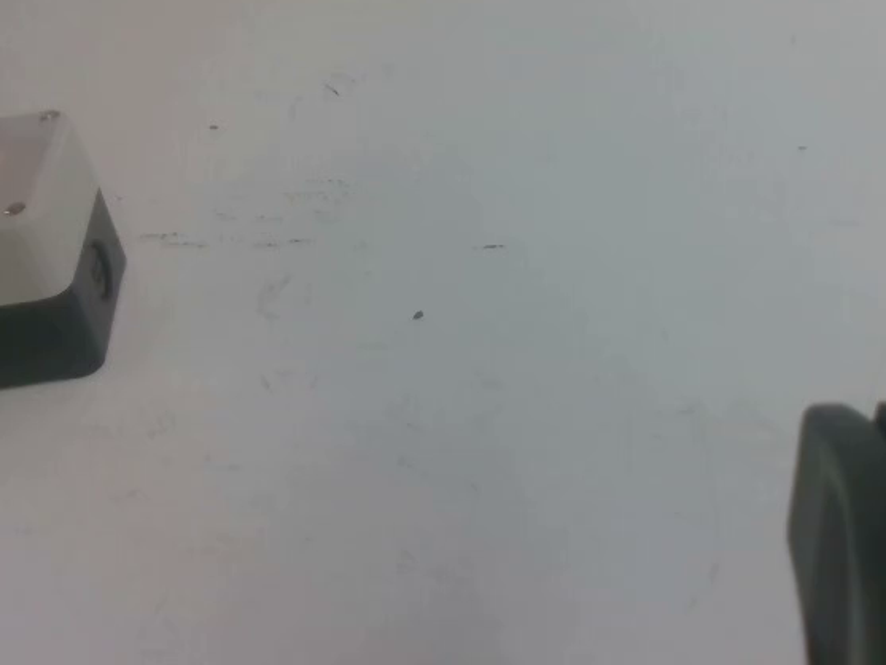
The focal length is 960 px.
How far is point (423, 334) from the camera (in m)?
0.331
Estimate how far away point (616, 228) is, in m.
0.369
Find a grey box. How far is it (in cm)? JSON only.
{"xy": [45, 242], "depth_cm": 30.0}
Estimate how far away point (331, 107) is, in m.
0.456
